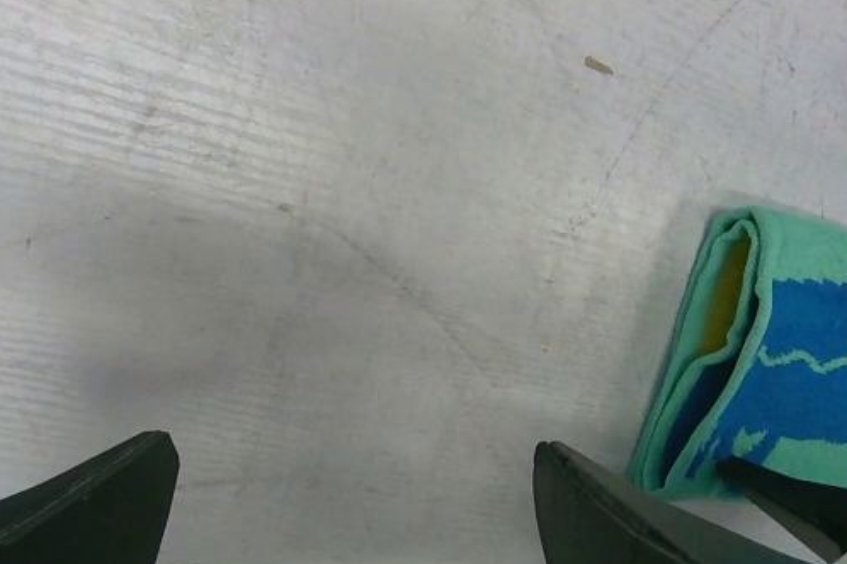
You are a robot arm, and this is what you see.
Operator: Gripper needs to go left or right to reach the teal towel located at (791,376)?
Robot: Right.
Operator: After going 18 cm forward, am I still short of the teal towel located at (791,376)? True or false?
Robot: False.
